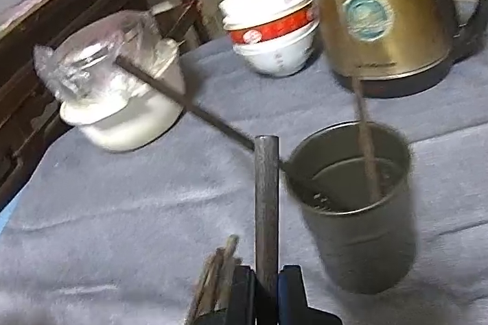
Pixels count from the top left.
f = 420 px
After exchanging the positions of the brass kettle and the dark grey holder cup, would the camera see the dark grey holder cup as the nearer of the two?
no
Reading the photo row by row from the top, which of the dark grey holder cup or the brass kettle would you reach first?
the brass kettle
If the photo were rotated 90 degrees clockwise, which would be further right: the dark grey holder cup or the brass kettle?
the brass kettle
